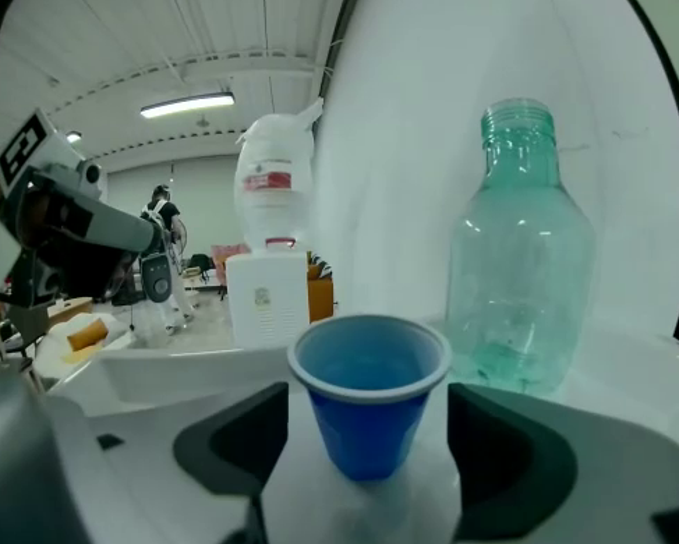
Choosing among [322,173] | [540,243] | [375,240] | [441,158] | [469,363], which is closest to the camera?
[540,243]

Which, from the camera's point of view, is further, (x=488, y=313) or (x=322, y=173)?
(x=322, y=173)

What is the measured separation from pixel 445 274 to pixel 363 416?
0.408 meters

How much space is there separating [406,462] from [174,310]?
280.3cm

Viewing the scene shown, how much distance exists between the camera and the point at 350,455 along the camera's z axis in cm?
8.0

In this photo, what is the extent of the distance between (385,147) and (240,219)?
0.590 metres

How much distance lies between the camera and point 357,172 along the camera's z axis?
1026 mm

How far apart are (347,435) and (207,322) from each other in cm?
272.8

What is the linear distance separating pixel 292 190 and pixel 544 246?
0.736 metres

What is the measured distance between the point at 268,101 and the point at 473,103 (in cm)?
339.7

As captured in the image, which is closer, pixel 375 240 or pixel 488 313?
pixel 488 313

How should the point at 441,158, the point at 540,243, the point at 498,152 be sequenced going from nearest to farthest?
the point at 540,243 < the point at 498,152 < the point at 441,158

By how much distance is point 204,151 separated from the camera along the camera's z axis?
330.1 cm

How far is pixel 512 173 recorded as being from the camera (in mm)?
125

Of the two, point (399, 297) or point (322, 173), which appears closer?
point (399, 297)

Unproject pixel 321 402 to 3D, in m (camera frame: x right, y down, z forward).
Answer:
(-0.008, 0.051, 0.075)

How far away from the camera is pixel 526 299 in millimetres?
115

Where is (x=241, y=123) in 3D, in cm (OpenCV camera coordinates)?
(-172.4, -255.5, 310.0)

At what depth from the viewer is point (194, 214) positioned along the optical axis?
3.514m

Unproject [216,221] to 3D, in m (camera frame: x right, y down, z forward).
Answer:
(-2.271, -0.943, 3.611)

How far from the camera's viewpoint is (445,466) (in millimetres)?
84

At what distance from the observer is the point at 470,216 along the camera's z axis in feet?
0.519

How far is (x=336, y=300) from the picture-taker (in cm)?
174.8
